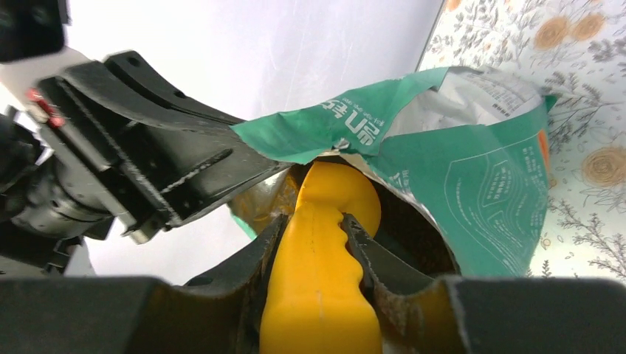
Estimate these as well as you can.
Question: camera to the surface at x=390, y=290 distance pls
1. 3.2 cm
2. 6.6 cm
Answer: 2. 6.6 cm

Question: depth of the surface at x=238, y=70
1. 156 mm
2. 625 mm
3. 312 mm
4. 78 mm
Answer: 2. 625 mm

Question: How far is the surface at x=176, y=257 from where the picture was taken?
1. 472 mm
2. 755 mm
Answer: 2. 755 mm

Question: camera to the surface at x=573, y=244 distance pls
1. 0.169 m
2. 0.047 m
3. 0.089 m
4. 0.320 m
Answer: 4. 0.320 m

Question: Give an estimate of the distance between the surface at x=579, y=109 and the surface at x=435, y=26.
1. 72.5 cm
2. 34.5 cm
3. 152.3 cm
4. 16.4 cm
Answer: 2. 34.5 cm

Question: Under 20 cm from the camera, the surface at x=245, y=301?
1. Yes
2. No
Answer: 1. Yes

